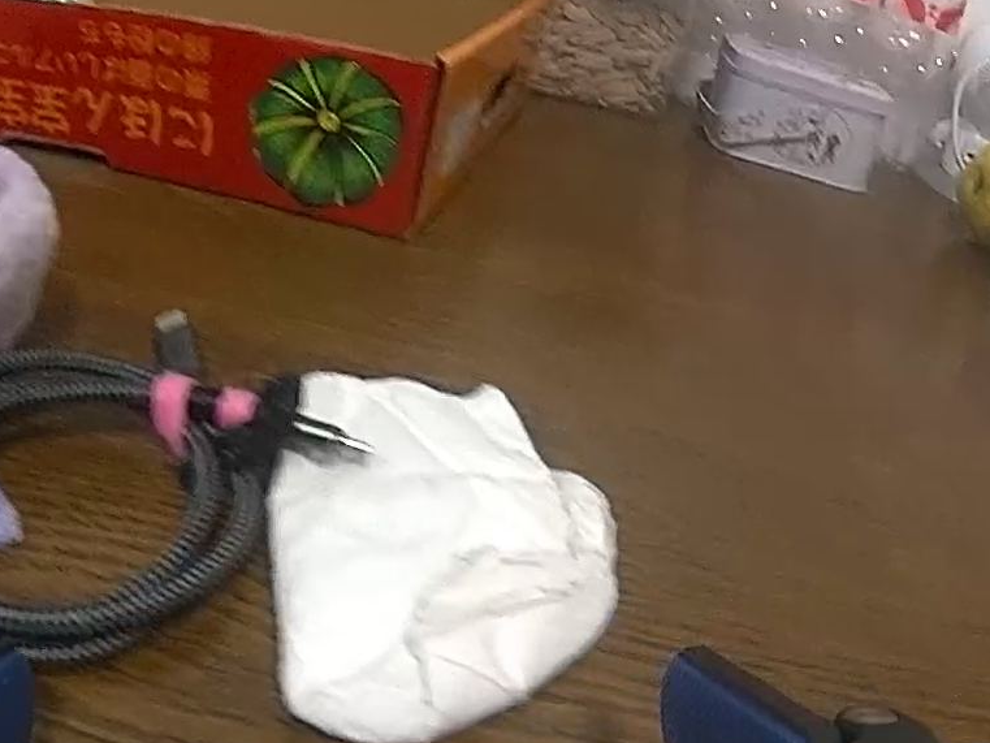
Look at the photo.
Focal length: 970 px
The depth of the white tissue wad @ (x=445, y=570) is 19.9 centimetres.
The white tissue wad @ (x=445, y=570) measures 7.3 centimetres across.
